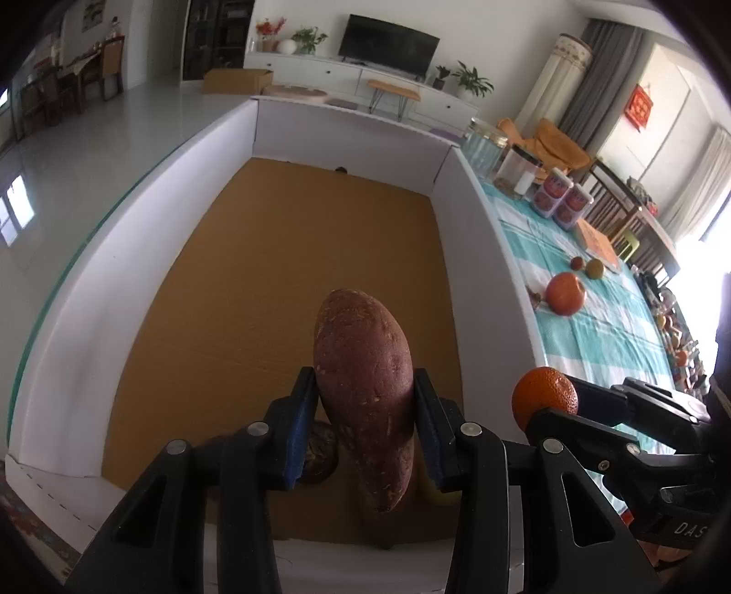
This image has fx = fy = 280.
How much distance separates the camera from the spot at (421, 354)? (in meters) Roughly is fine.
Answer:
0.25 meters
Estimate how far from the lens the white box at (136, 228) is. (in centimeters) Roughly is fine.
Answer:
15 centimeters
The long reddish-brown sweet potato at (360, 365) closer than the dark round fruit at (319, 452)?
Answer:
yep
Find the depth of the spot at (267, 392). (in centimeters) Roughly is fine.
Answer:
19 centimeters
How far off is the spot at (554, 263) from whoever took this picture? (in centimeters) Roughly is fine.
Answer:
44 centimeters
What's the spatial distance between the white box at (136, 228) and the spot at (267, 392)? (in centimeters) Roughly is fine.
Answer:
16 centimeters
